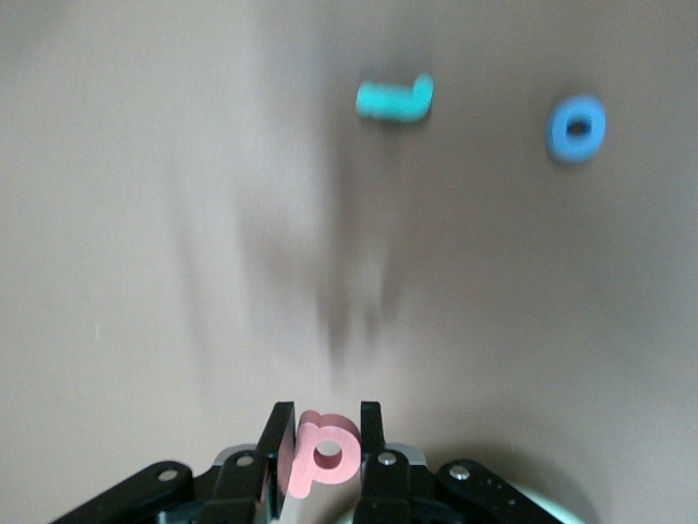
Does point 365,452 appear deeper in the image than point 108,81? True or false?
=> False
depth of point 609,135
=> Approximately 195 millimetres
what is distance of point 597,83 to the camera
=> Approximately 189 millimetres
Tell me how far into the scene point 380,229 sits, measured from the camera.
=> Approximately 207 millimetres
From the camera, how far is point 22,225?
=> Approximately 208 millimetres
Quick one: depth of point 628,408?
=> Approximately 235 millimetres
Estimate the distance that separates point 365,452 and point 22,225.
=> Approximately 202 millimetres
